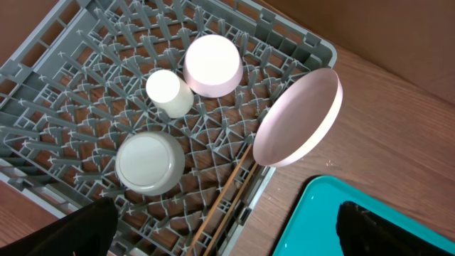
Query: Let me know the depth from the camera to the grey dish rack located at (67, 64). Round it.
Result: 49cm.
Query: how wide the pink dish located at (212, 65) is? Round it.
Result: 11cm.
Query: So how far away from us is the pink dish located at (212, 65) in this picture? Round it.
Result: 41cm.
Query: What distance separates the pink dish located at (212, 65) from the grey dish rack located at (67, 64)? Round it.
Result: 32cm.
